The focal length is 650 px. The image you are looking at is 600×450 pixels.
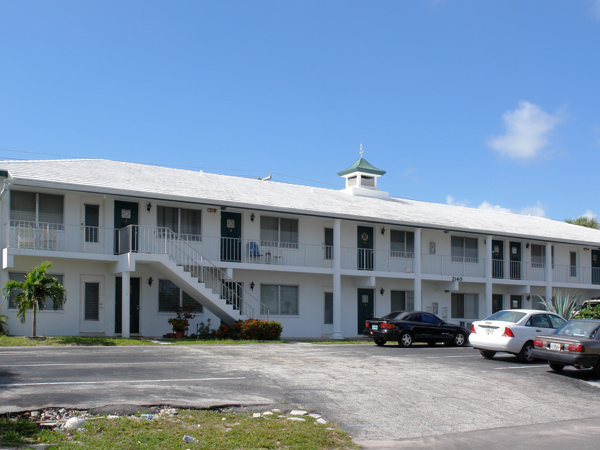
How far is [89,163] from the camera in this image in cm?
2527

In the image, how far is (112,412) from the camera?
8374 mm

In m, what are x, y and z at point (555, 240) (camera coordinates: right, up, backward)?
(12.88, -0.77, -32.29)

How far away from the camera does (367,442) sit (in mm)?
8130

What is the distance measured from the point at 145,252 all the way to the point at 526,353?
12.8 meters

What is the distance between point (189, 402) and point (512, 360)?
34.7ft

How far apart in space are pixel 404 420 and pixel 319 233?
18.1m

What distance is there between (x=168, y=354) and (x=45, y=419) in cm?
791

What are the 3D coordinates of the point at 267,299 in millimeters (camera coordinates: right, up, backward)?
(-1305, -2980, -25868)

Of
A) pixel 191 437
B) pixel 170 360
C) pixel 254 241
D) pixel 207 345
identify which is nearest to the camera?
pixel 191 437

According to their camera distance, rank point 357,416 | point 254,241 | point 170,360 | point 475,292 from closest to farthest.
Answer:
point 357,416, point 170,360, point 254,241, point 475,292

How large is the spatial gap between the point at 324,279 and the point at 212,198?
6.35 meters

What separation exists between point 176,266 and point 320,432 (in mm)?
13775

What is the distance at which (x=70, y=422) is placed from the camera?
302 inches

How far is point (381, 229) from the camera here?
1131 inches

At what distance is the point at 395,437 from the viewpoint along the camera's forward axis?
839 centimetres

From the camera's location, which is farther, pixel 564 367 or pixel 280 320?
pixel 280 320

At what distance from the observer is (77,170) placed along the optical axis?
2315 centimetres

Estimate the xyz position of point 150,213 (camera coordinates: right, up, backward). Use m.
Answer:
(-5.31, 0.41, -23.23)

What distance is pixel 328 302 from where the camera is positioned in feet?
89.6

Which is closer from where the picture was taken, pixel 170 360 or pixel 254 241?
pixel 170 360

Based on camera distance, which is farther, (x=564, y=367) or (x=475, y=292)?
(x=475, y=292)

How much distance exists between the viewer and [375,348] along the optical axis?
20.1 meters
